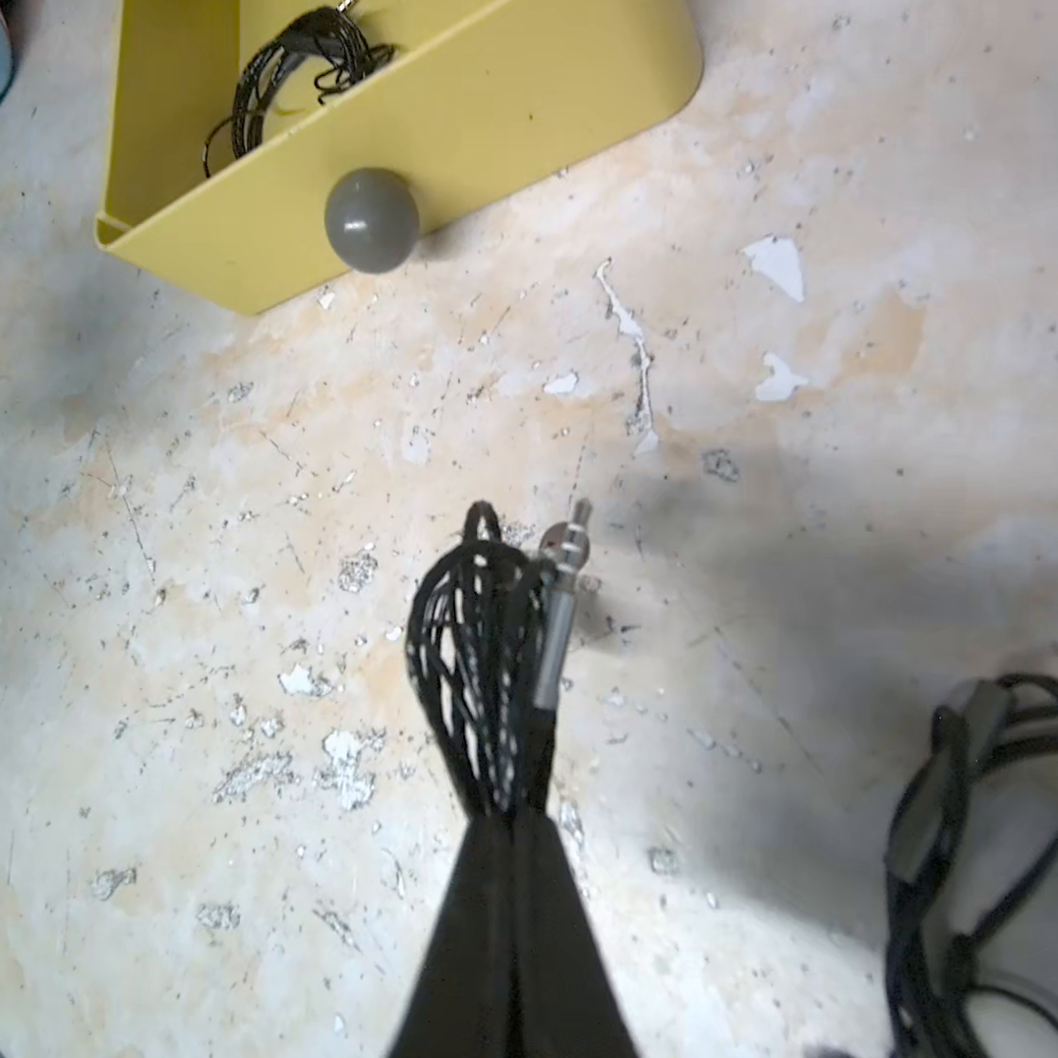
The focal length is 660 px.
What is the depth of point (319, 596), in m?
0.22
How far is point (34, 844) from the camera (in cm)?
27.9
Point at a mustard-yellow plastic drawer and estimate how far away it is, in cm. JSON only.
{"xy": [524, 2], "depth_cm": 15.3}
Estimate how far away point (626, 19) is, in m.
0.16
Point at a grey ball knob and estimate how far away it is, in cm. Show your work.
Position in the image: (374, 227)
Edge pixels: (325, 220), (419, 220)
Size in pixels = 419 − 325 = 94 px
Physical size ≈ 2.7 cm
Distance from the camera = focal length × physical size ÷ size in pixels = 660 × 2.7 ÷ 94 = 19.0 cm
